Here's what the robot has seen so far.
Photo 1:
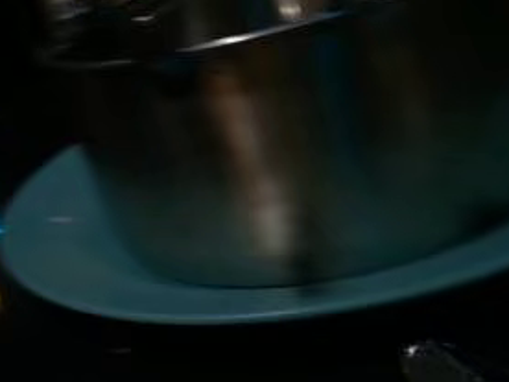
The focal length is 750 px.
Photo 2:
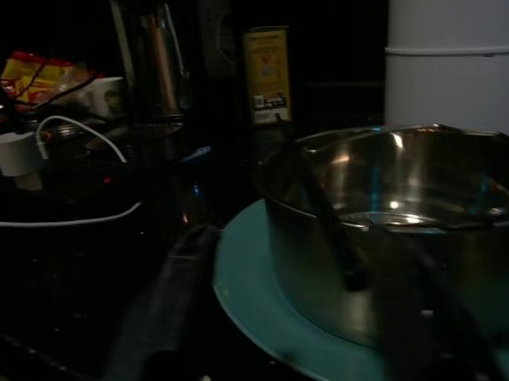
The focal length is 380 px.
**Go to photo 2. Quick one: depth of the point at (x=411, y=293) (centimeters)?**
Approximately 7.9 centimetres.

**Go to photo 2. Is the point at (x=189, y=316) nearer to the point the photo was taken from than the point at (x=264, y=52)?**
yep

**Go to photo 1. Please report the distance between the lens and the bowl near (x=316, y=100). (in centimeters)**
Its depth is about 17.5 centimetres.

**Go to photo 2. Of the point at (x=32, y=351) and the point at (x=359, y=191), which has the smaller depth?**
The point at (x=32, y=351) is closest.

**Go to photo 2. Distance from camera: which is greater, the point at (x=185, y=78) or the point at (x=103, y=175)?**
The point at (x=185, y=78) is further.

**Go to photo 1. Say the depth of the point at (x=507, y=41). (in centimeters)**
Depth: 18.9 centimetres.

